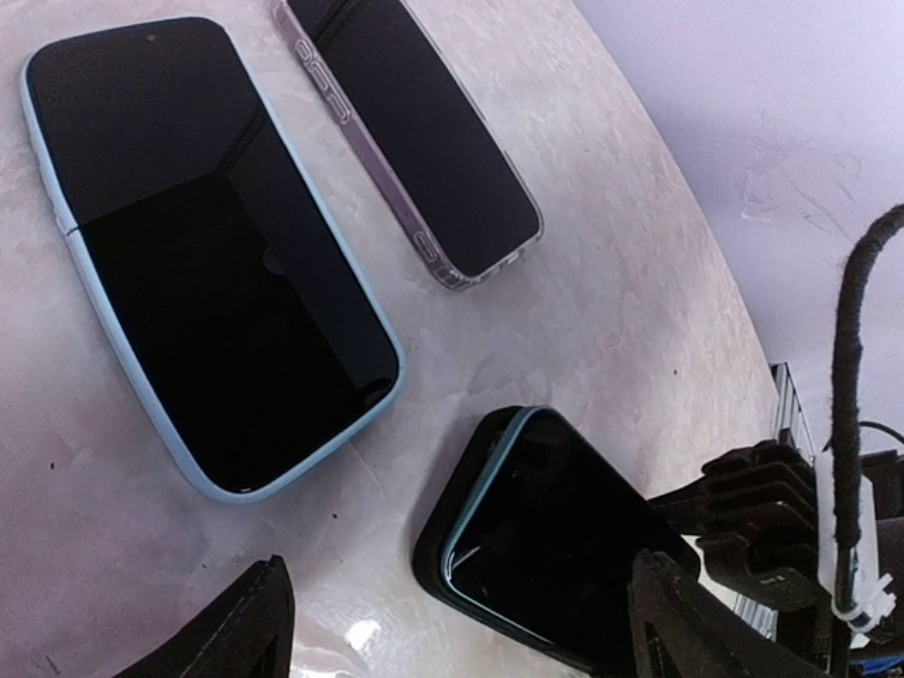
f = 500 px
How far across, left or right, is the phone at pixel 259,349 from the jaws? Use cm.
5.2 cm left
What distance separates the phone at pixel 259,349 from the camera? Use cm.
12.5 cm
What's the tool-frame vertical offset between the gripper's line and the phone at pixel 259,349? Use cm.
3.0 cm up
